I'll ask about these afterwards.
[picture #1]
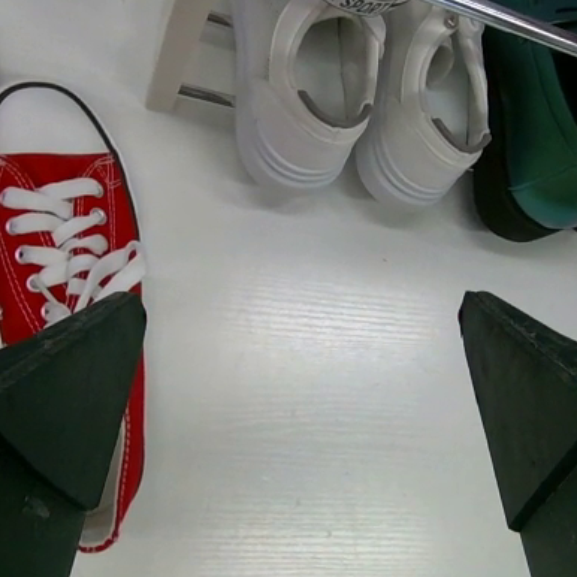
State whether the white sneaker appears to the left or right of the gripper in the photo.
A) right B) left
A)
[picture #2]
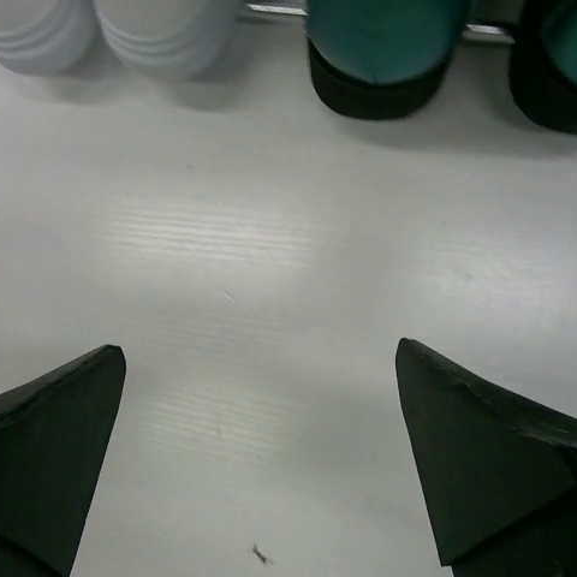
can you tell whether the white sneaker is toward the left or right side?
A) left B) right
A)
